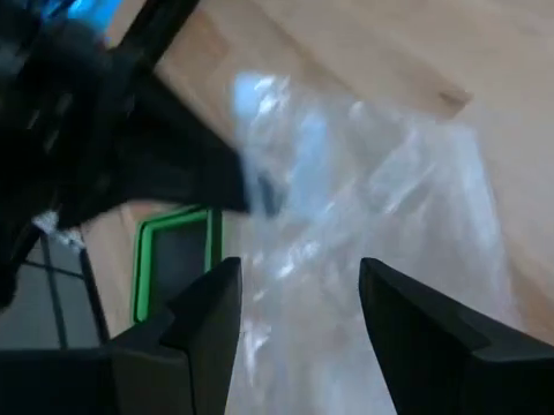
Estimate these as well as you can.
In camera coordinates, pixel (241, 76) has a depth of 14.7 in.
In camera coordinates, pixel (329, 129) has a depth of 11.8 in.
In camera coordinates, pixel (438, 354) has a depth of 2.6 in.
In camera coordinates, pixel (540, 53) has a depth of 8.7 in.
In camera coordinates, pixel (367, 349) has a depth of 9.6 in.
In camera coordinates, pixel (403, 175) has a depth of 10.0 in.
